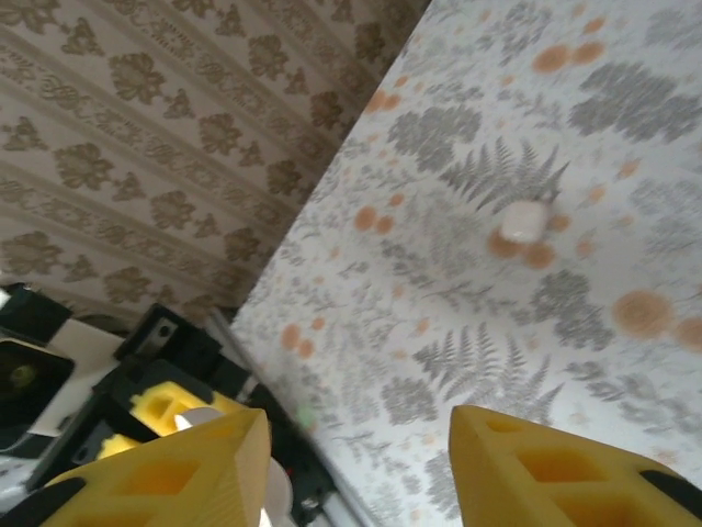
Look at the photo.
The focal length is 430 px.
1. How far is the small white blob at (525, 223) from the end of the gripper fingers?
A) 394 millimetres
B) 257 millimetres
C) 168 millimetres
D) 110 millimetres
A)
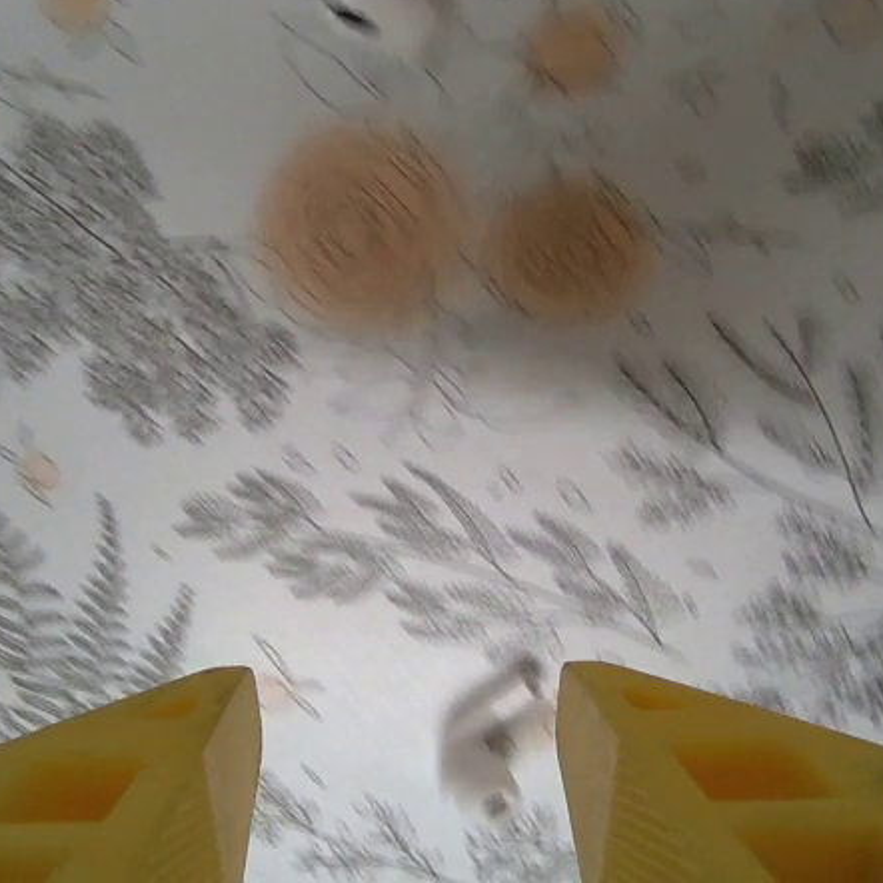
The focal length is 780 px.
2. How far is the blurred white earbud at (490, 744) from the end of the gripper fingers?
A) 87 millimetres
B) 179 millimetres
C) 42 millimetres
A)
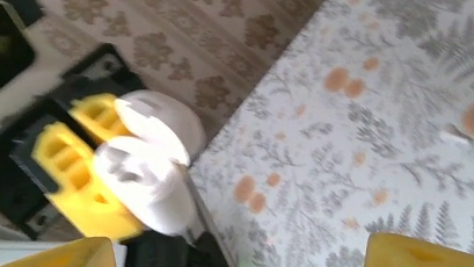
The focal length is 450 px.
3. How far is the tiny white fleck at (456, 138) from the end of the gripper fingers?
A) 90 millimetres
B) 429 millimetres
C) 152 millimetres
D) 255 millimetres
B)
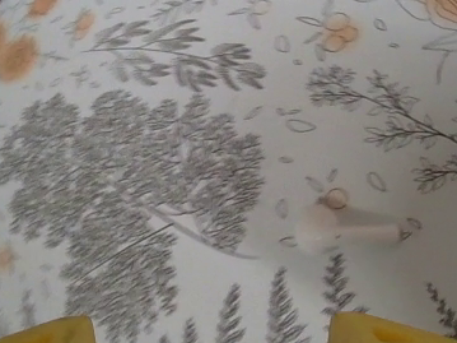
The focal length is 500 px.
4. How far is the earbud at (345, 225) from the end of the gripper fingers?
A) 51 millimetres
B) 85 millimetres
B)
